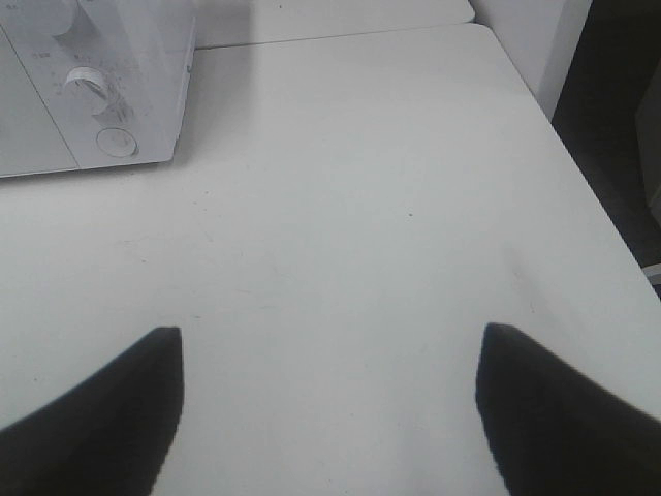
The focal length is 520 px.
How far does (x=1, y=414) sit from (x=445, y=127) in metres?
0.478

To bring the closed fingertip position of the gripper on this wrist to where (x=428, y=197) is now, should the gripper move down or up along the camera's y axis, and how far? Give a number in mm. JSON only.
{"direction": "up", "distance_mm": 60}

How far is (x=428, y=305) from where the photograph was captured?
41.7 centimetres

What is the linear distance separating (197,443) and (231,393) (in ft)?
0.130

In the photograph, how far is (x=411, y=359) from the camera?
0.387 metres

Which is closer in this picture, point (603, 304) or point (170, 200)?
point (603, 304)

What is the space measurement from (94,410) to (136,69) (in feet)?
1.376

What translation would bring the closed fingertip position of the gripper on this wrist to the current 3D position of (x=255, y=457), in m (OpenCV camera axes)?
(-0.050, 0.121, 0.225)

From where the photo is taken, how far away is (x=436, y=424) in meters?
0.354

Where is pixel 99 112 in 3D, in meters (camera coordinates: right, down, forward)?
(-0.200, -0.101, 0.452)

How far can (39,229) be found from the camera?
493 mm

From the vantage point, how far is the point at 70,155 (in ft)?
1.660

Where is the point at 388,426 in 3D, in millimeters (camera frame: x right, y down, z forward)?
(40, 136, 355)

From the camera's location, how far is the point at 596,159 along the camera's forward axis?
1.553m

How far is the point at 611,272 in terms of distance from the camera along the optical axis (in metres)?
0.432

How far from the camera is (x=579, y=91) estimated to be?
177.9 cm

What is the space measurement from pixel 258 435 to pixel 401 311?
0.143 metres

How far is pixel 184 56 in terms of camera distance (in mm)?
607

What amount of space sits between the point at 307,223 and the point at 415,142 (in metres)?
0.160

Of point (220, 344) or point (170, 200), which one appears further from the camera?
point (170, 200)

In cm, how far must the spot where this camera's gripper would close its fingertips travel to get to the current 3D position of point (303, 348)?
28.4

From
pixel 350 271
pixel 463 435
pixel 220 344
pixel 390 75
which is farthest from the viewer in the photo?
pixel 390 75

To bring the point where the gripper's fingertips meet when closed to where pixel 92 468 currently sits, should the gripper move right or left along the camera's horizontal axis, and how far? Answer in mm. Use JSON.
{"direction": "left", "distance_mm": 35}

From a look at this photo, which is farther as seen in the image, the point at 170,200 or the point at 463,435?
the point at 170,200

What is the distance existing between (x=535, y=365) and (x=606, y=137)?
175.2cm

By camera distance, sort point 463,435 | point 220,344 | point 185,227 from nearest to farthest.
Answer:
point 463,435 < point 220,344 < point 185,227

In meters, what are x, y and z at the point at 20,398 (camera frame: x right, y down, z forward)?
(-0.228, 0.125, 0.382)
